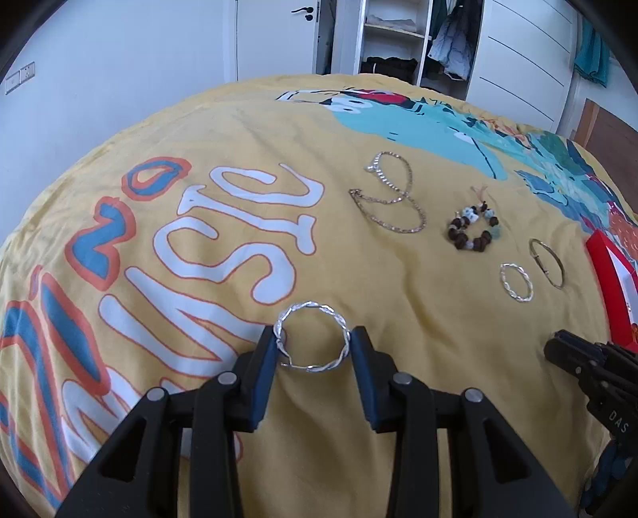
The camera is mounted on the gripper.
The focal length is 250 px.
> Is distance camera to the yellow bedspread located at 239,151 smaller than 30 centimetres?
Yes.
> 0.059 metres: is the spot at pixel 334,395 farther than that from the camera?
Yes.
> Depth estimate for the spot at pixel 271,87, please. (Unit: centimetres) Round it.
Approx. 54 centimetres.
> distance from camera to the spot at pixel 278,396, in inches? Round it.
Approx. 4 inches.
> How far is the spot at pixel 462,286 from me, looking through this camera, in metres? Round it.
Approx. 0.15 metres.
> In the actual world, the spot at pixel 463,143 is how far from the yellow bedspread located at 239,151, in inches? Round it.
Approx. 16 inches.
